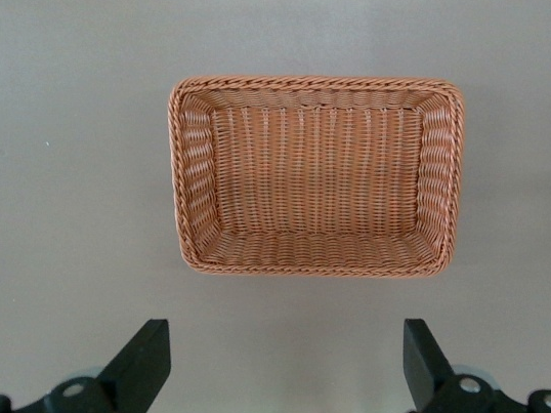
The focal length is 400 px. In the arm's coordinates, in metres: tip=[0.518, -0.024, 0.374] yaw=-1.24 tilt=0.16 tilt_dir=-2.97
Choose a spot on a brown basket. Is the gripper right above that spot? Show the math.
Brown basket: at (192, 174)
Spot straight below the gripper: (311, 155)
Error right in the picture ≈ -0.147 m
Error up in the picture ≈ -0.014 m
Picture right, in the arm's axes = (cos(yaw), sin(yaw)) = (cos(-1.24), sin(-1.24)) = (0.325, -0.946)
Picture up, in the arm's axes = (-sin(yaw), cos(yaw)) = (0.946, 0.325)
Move = error right × picture right + error up × picture up = -0.147 × (0.325, -0.946) + (-0.014) × (0.946, 0.325) = (-0.061, 0.135) m
Target = tip + move = (0.518, -0.024) + (-0.061, 0.135) = (0.457, 0.111) m
Distance to move = √((-0.061)² + 0.135²) = 0.148 m
Lined up (within 0.02 m)? 0.148 ≥ 0.02, so no
